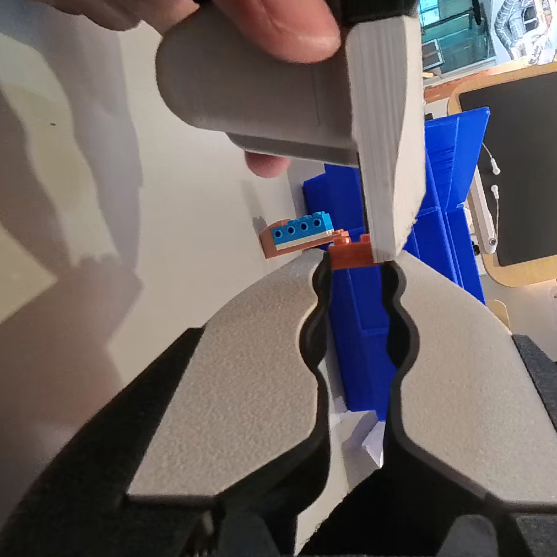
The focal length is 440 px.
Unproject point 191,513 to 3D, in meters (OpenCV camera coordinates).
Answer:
(-0.011, 0.033, 0.064)

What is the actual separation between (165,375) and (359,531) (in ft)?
0.262

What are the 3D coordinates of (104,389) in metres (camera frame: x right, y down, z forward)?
(-0.049, 0.033, 0.142)

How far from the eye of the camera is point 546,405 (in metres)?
0.071

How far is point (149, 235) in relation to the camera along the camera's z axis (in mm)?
178

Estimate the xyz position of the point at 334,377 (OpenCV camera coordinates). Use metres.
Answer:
(0.043, 0.074, 0.324)

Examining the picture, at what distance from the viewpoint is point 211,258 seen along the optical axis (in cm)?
21.3

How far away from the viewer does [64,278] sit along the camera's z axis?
14.0cm

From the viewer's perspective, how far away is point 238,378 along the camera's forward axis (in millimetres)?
85

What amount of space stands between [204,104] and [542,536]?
106 millimetres

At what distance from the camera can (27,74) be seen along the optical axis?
14.8cm

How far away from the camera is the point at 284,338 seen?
0.094 m

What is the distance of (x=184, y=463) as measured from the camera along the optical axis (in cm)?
7.1

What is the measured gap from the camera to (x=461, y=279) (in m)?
0.552
